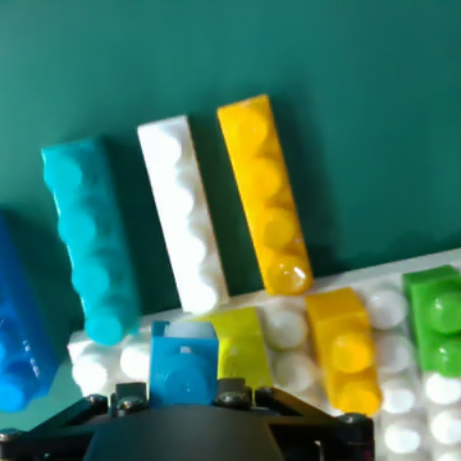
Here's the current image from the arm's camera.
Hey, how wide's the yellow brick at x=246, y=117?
1.2in.
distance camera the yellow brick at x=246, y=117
13.4in.
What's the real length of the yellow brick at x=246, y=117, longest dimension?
4.9in.
